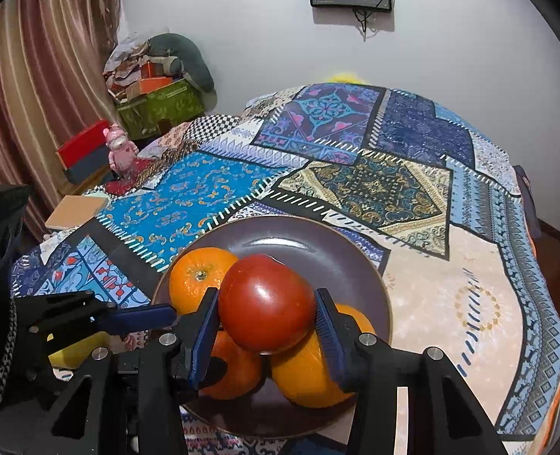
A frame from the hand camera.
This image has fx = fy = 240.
The spot at 241,411 vs the spot at 189,212, which is nearer the lens? -> The spot at 241,411.
How far is the spot at 189,212 to the spot at 403,138? Measure in meters. -> 0.376 m.
Which of the spot at 184,105 or the spot at 76,246 is the shorter distance from the camera? -> The spot at 76,246.
How far would I have to move to get from the spot at 184,105 to the spot at 193,384 in a straight line? Measure in meters. -> 1.618 m.
